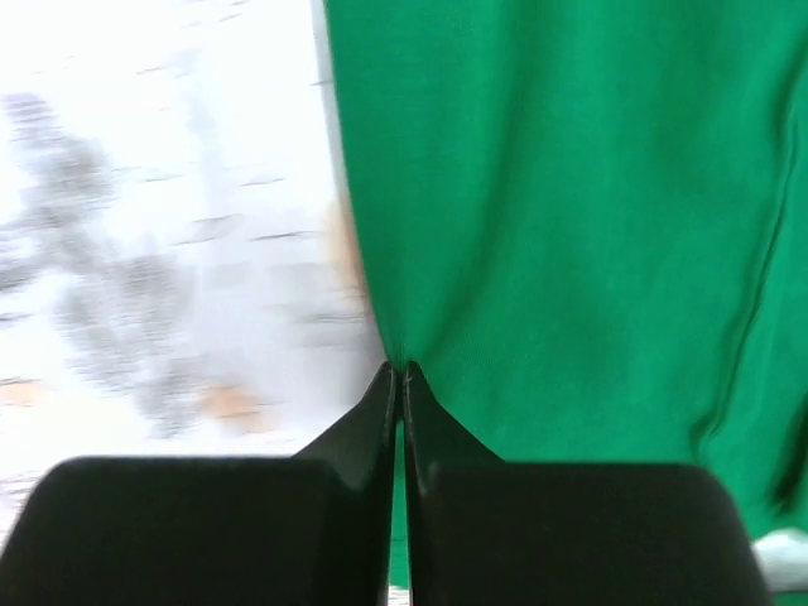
What's the spacing between the jaw tips and the green cloth located at 578,171? -> 7.5 cm
